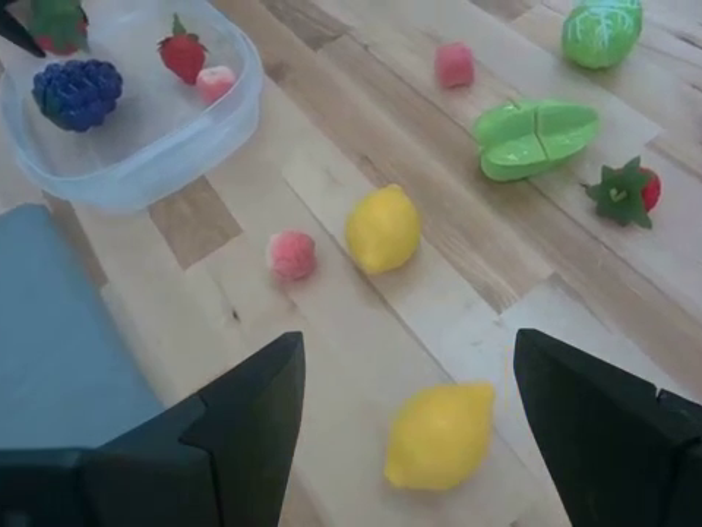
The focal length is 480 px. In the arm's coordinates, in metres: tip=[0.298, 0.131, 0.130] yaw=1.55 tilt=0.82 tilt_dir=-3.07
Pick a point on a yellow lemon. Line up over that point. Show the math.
Yellow lemon: at (440, 436)
Going straight down, the gripper lands at: (418, 422)
Offset right in the image ≈ 0.009 m
Offset up in the image ≈ -0.007 m
Image right, in the arm's axes = (cos(yaw), sin(yaw)) = (cos(1.55), sin(1.55)) = (0.021, 1.000)
Image up, in the arm's axes = (-sin(yaw), cos(yaw)) = (-1.000, 0.021)
Move = offset right · image right + offset up · image up = 0.009 · (0.021, 1.000) + (-0.007) · (-1.000, 0.021) = (0.007, 0.009) m
Target = tip + move = (0.298, 0.131) + (0.007, 0.009) = (0.305, 0.140) m
Distance to move = √(0.007² + 0.009²) = 0.011 m
Already lined up (within 0.02 m)? 0.011 < 0.02, so yes
